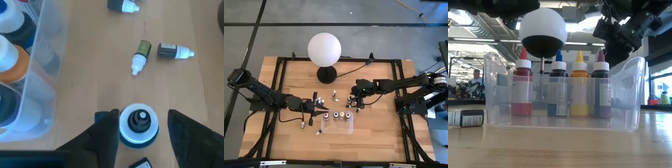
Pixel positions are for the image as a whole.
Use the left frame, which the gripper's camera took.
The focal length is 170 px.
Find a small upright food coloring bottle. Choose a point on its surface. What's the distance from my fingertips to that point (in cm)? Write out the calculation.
Where the fingertips would meet: pixel (143, 122), depth ≈ 10.9 cm
Small upright food coloring bottle: pixel (138, 125), depth ≈ 10.9 cm
Ahead = object depth − fingertip depth = 10.9 − 10.9 = 0.0 cm
Right of the fingertips ≈ -0.3 cm
Down from the fingertips ≈ 0.1 cm
Straight-line distance = √(ahead² + right² + down²) = √(0.0² + (-0.3)² + 0.1²) = 0.3 cm
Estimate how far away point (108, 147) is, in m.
0.081
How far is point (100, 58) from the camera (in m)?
0.237
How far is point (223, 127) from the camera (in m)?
0.208
